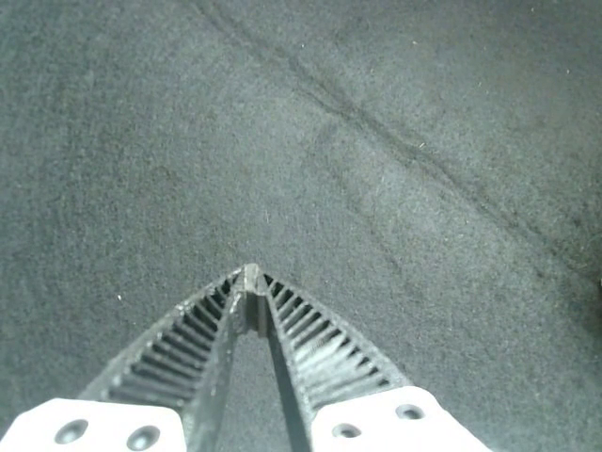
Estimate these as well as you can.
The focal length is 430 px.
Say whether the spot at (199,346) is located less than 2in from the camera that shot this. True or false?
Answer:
False
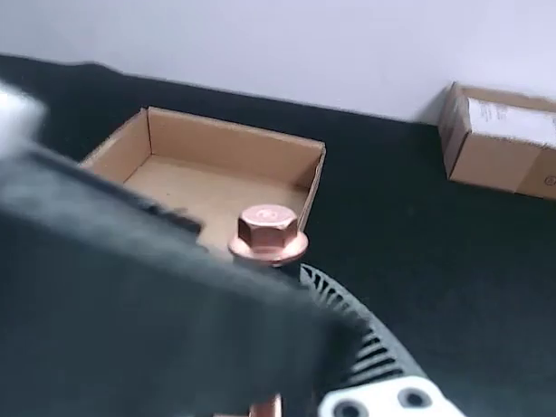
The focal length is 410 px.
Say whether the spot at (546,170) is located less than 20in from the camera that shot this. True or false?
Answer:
True
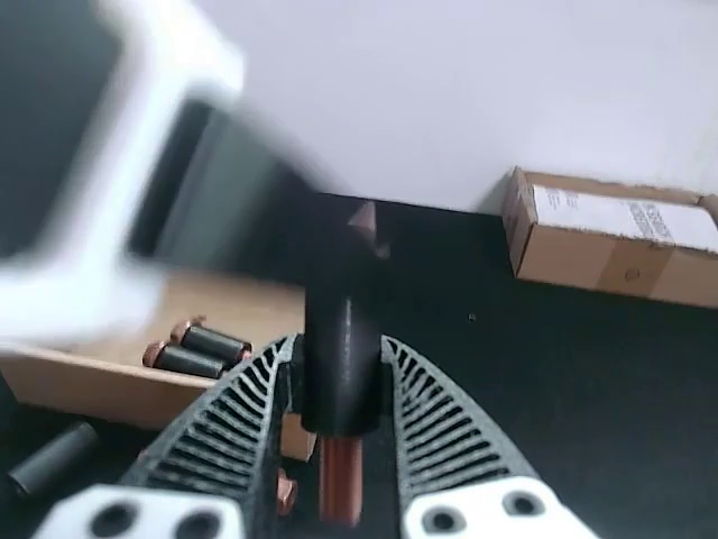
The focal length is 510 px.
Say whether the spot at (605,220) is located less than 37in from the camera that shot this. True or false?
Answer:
True
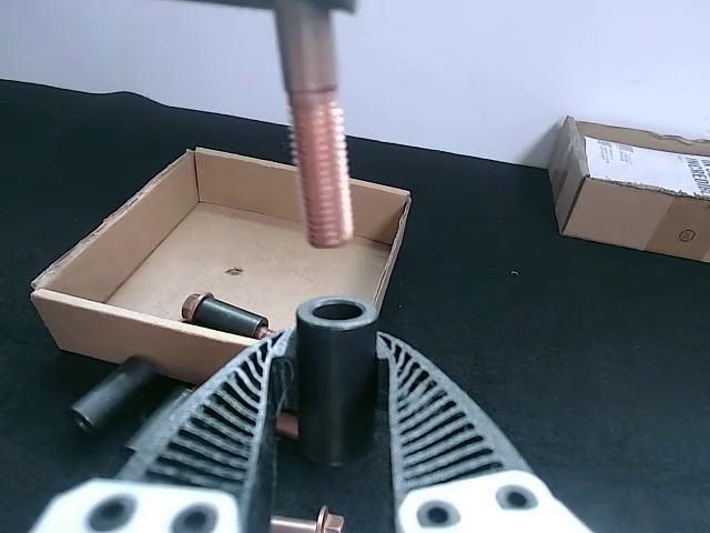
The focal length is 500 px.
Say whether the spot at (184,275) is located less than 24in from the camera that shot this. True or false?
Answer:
True
